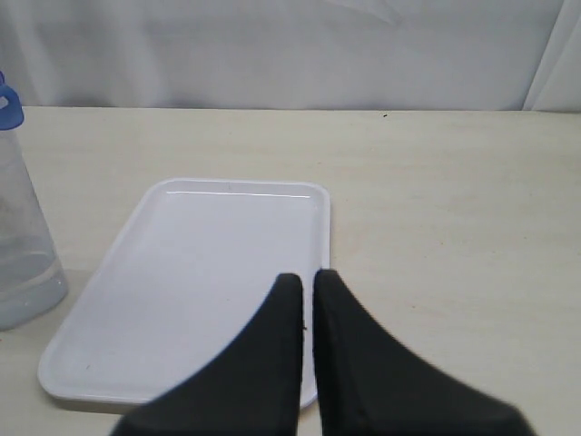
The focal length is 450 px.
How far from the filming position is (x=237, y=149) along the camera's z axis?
0.603 metres

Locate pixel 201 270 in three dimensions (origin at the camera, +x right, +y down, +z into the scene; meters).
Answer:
(-0.079, 0.063, 0.405)

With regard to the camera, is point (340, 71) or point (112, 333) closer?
point (112, 333)

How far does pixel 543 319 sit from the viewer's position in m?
0.356

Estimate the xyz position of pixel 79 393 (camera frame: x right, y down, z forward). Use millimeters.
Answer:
(-140, 129, 301)

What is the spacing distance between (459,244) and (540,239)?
80mm

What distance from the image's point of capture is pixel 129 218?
480mm

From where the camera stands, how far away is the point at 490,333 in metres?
0.346

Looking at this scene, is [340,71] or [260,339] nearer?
[260,339]

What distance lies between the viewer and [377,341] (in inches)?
3.10

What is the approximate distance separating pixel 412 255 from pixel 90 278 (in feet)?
0.971

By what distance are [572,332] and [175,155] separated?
18.46 inches

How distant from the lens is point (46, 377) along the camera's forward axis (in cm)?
31.4

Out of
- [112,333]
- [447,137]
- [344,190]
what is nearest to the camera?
[112,333]

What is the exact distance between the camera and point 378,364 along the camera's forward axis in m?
0.071

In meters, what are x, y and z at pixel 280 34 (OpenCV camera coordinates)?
(-0.012, -0.235, 0.637)

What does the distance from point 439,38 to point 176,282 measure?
1.580 feet

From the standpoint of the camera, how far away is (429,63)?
2.111 feet

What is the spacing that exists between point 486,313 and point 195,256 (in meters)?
0.256

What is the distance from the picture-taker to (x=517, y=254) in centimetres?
41.8

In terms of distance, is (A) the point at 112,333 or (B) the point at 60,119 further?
(B) the point at 60,119

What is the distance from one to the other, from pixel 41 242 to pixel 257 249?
182 millimetres

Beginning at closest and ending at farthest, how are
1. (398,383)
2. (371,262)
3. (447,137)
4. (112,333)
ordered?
(398,383), (112,333), (371,262), (447,137)
